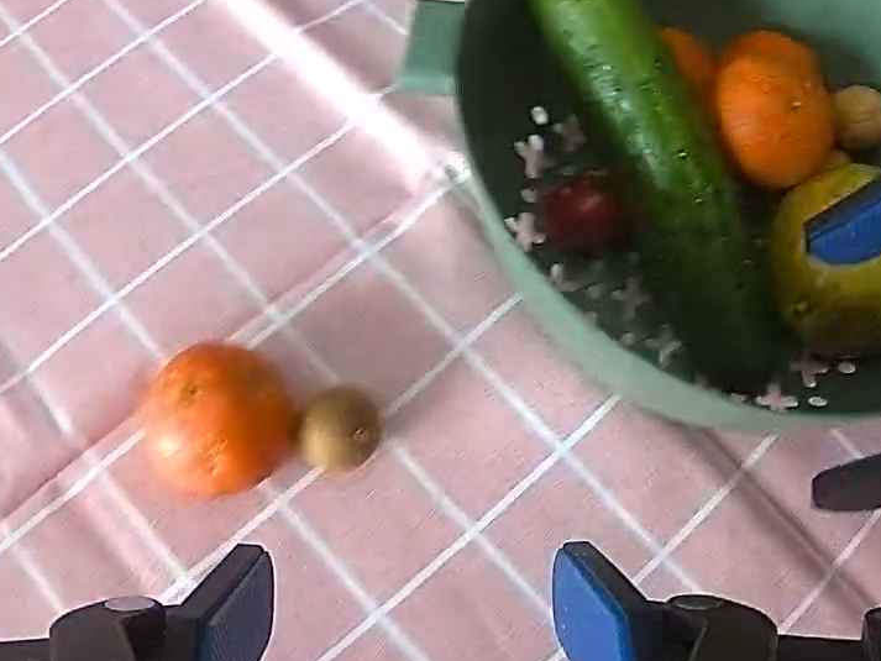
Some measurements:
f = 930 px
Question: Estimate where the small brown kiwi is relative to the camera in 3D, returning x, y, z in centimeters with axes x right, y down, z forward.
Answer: (-2.0, 2.4, 26.8)

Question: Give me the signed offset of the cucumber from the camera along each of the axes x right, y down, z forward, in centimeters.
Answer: (7.0, -5.9, 26.9)

